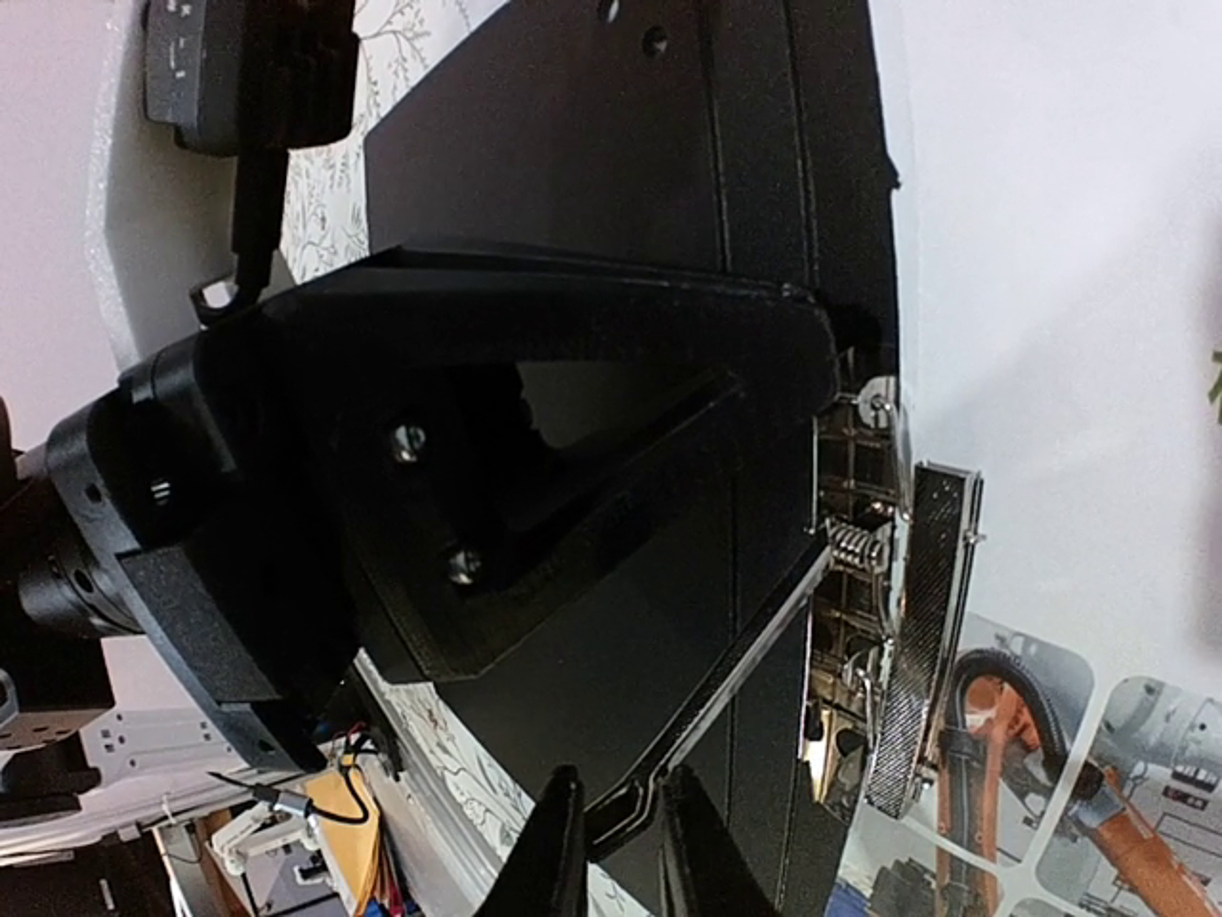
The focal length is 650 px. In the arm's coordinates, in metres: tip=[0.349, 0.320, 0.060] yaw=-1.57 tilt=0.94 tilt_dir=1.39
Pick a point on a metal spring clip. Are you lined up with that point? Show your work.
Metal spring clip: pixel (863, 564)
Spot straight below the gripper: (622, 792)
Error right in the picture ≈ 0.007 m
Error up in the picture ≈ 0.027 m
Picture right, in the arm's axes = (cos(yaw), sin(yaw)) = (cos(-1.57), sin(-1.57)) = (0.001, -1.000)
Picture up, in the arm's axes = (-sin(yaw), cos(yaw)) = (1.000, 0.001)
Move = error right × picture right + error up × picture up = 0.007 × (0.001, -1.000) + 0.027 × (1.000, 0.001) = (0.027, -0.007) m
New position = tip + move = (0.349, 0.320) + (0.027, -0.007) = (0.376, 0.313) m
Length of the move = √(0.027² + (-0.007)²) = 0.028 m
Lined up (within 0.02 m)? 0.028 ≥ 0.02, so no
